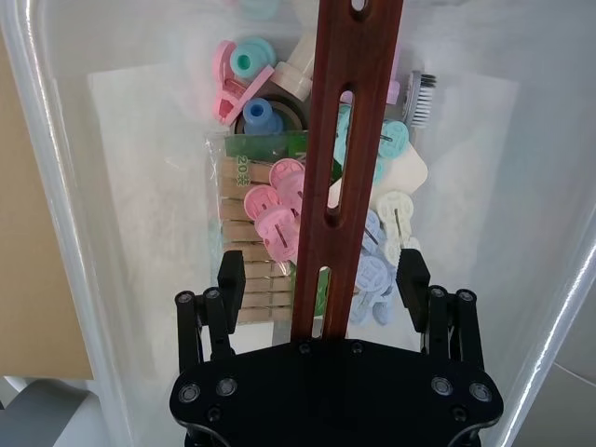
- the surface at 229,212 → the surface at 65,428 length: 17 inches
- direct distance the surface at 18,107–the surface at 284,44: 9 inches
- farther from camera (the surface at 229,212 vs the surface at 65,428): The surface at 65,428
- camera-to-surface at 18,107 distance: 12 inches
